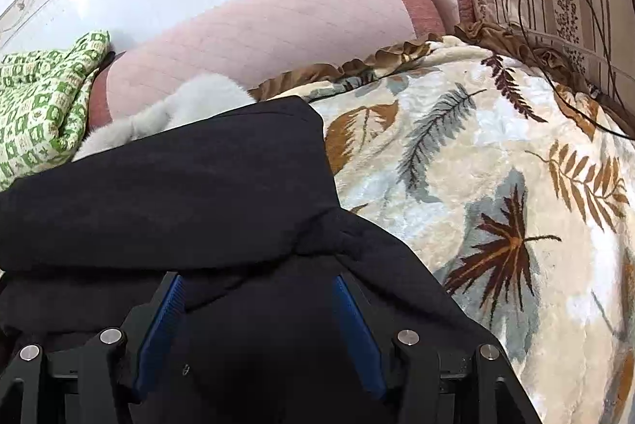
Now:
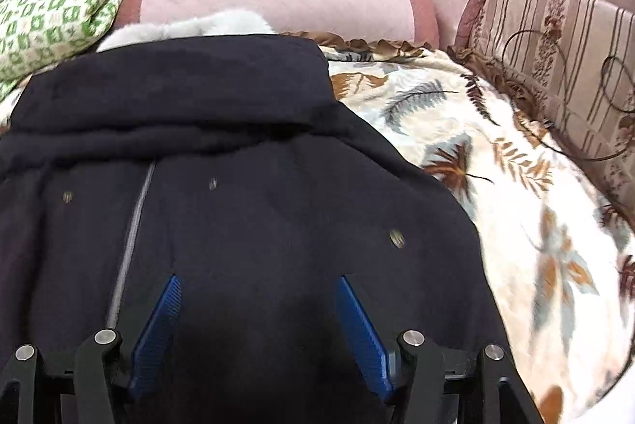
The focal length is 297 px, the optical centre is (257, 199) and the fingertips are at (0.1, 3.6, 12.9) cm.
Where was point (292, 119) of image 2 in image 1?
[276, 250]
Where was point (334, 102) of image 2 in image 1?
[328, 206]
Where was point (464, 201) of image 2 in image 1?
[524, 297]
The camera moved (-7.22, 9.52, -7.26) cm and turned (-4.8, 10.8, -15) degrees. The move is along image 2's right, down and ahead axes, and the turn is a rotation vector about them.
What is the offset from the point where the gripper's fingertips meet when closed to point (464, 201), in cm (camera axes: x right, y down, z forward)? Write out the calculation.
Match in image 1: (524, 297)
Lens distortion: too large to triangulate
Depth ≈ 24.7 cm
Right of the camera ≈ 20.9 cm
Down from the camera ≈ 0.1 cm
Offset = (right, down, depth) - fingertips = (20.9, 0.1, 24.7) - (0.1, 3.6, 12.9) = (20.8, -3.5, 11.8) cm
Would closing now pinch that exact spot? no
